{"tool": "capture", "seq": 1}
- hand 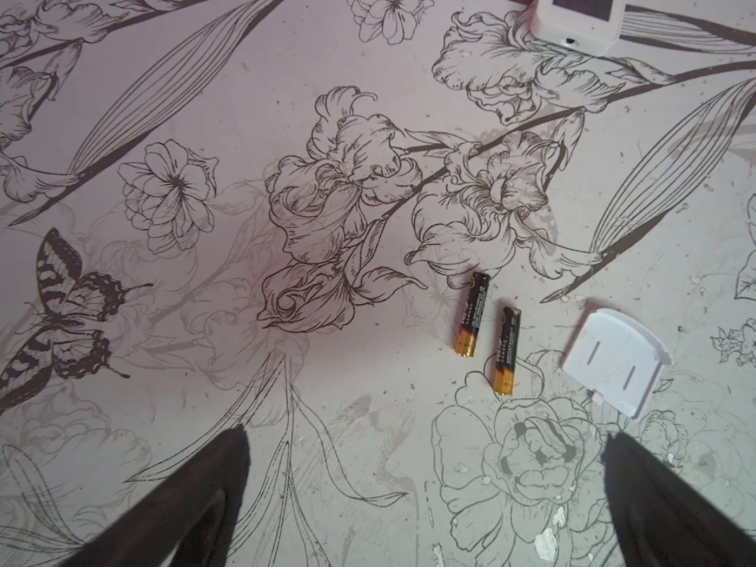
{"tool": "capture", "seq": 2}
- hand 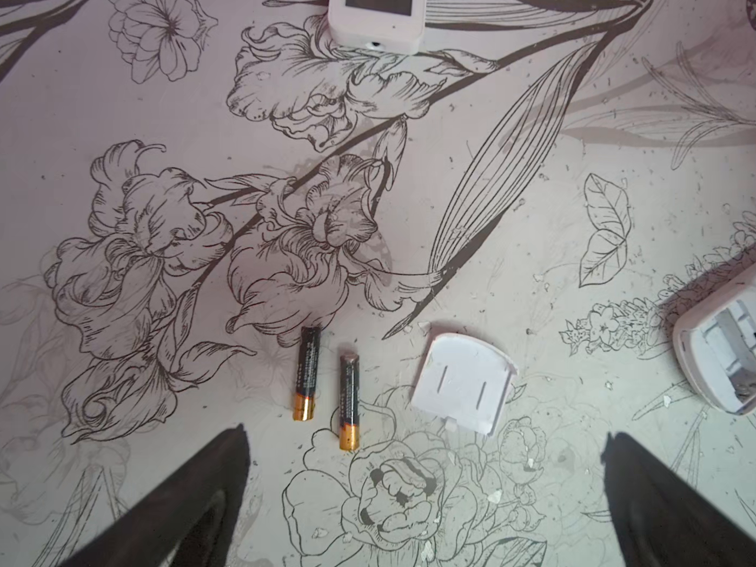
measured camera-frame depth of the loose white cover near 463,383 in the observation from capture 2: 0.199 m
